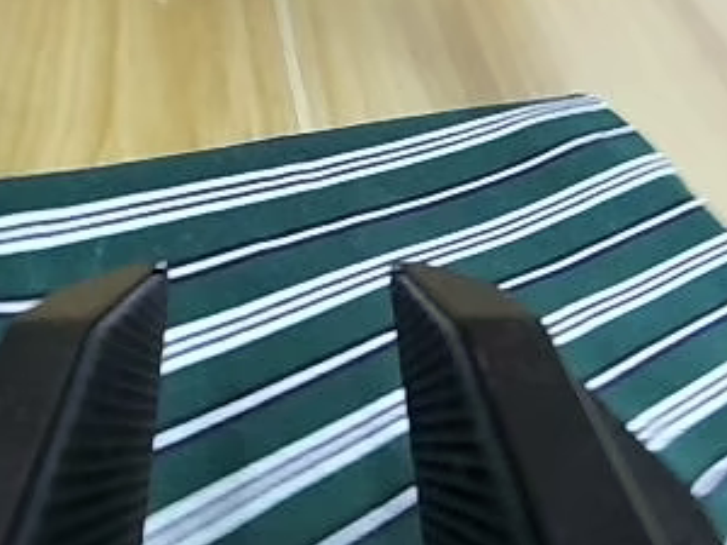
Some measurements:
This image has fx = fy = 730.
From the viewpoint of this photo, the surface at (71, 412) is 0.064 m away.
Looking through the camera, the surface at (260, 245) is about 0.199 m away.
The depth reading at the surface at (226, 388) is 0.172 m.
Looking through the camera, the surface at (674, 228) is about 0.285 m away.
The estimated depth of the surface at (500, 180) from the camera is 0.259 m.
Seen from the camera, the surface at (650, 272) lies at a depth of 0.263 m.
